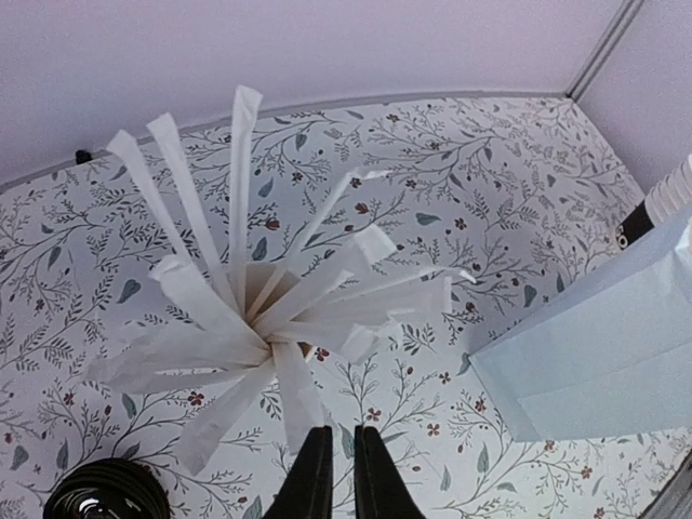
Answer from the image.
Of the surface at (399, 66) and the surface at (541, 67), the one with the larger depth is the surface at (541, 67).
Between the surface at (569, 504) and the surface at (648, 372), the one more in the foreground is the surface at (648, 372).
The nearer to the camera, of the surface at (471, 156) and the surface at (36, 104), is the surface at (36, 104).
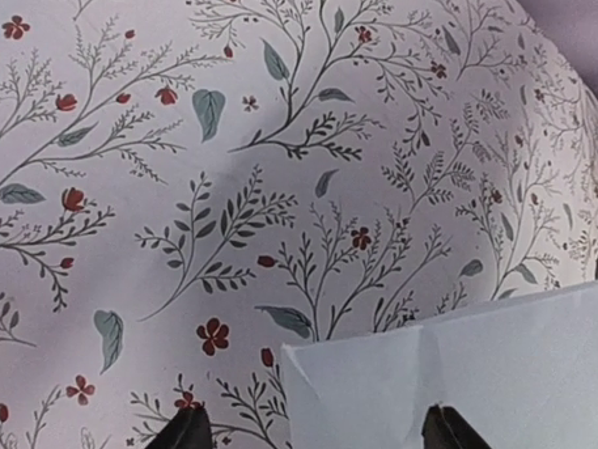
Of the surface at (381, 279) and the surface at (504, 28), the one with the larger depth is the surface at (504, 28).
Between the surface at (128, 301) and the surface at (213, 223), the one more in the foreground is the surface at (128, 301).
The nearer to the camera, of the surface at (507, 64) and the surface at (130, 173), is the surface at (130, 173).
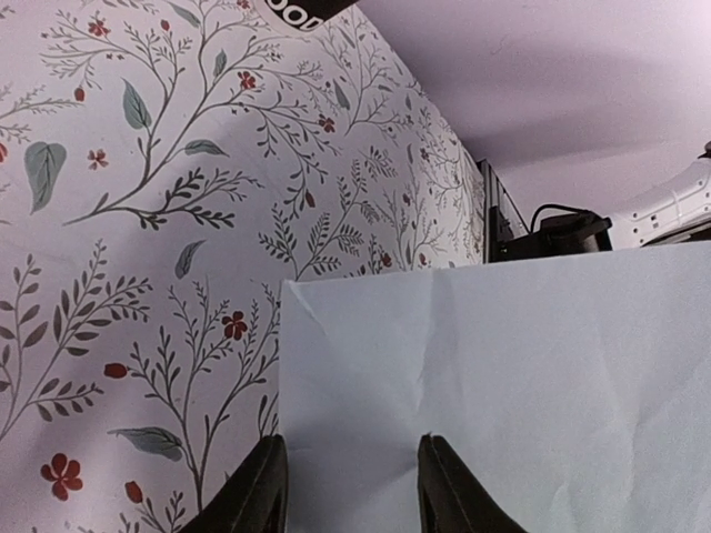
Of the surface at (113, 418) and the surface at (471, 36), the one with the larger depth is the surface at (471, 36).
Between the surface at (277, 130) and the surface at (142, 383), the one more in the foreground is the surface at (142, 383).
The nearer to the camera, of the surface at (121, 180) and the surface at (331, 152), is the surface at (121, 180).
